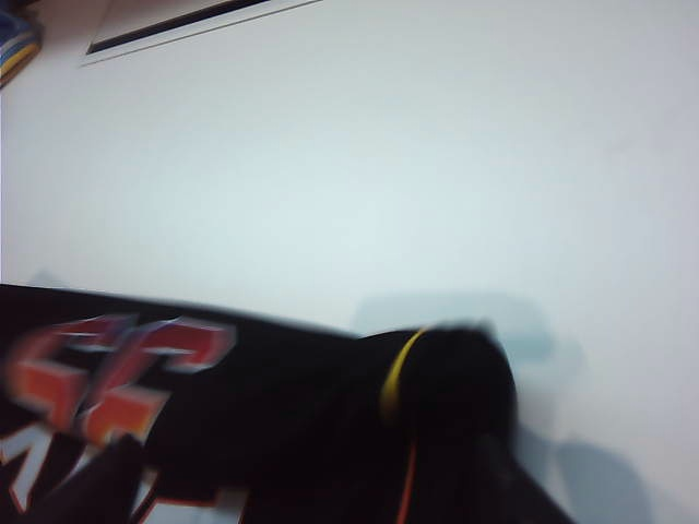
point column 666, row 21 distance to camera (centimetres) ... 22.6
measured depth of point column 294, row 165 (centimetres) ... 31.5
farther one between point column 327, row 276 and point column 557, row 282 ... point column 327, row 276
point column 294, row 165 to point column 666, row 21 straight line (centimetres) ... 20.8
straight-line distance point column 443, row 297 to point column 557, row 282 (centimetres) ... 4.9
